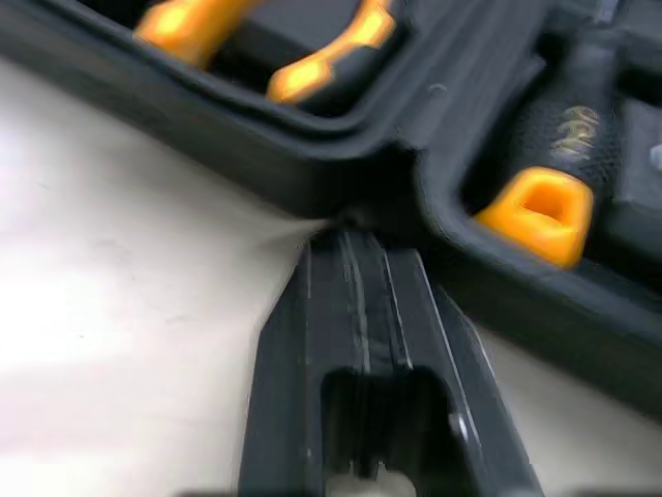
Give me the range from the camera to the surface at column 211, row 319. Approx. 80 millimeters.
Next, the distance between the surface at column 31, row 247 and the surface at column 607, row 293. Approx. 107 millimeters.
What is the depth value of the surface at column 607, row 293? Approx. 63 millimeters.
